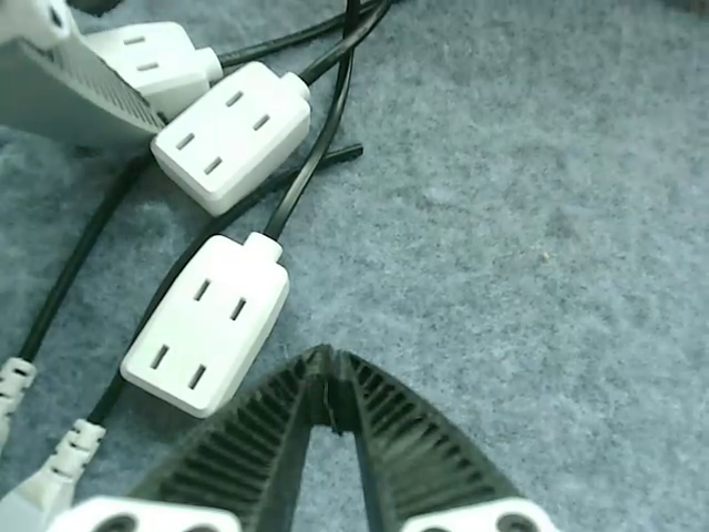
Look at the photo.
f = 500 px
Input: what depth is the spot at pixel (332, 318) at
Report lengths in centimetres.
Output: 16.8 centimeters
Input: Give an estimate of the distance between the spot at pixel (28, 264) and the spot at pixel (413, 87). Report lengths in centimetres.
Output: 15.2 centimeters
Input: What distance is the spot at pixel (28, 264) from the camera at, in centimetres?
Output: 15.9 centimeters
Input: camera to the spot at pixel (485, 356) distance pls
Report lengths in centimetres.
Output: 17.1 centimeters
